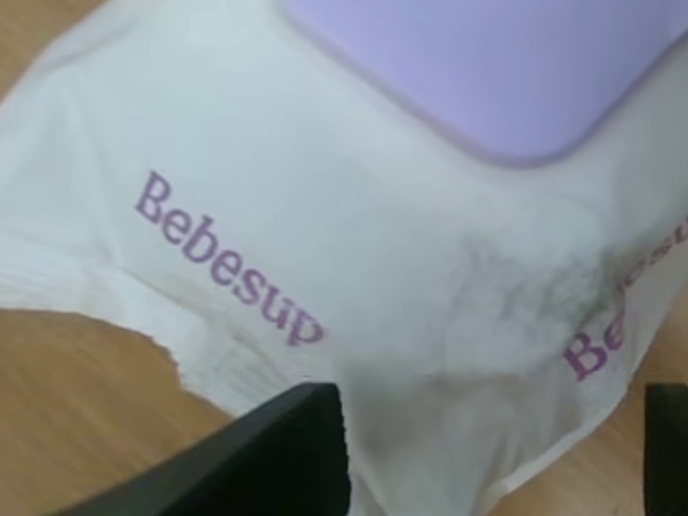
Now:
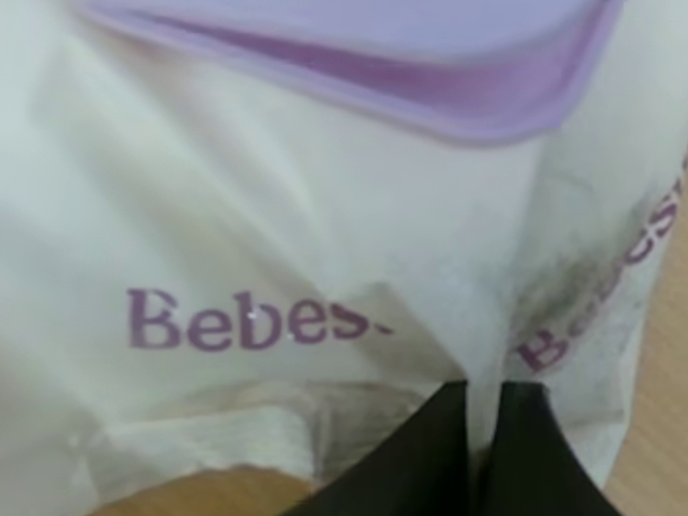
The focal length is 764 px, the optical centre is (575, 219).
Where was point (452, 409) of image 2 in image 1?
on the gripper
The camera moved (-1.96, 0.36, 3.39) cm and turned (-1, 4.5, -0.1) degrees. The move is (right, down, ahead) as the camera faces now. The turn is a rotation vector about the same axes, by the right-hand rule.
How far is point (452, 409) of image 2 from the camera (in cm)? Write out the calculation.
Match in image 1: it moves with the camera, so can't triangulate
Depth ≈ 11.9 cm
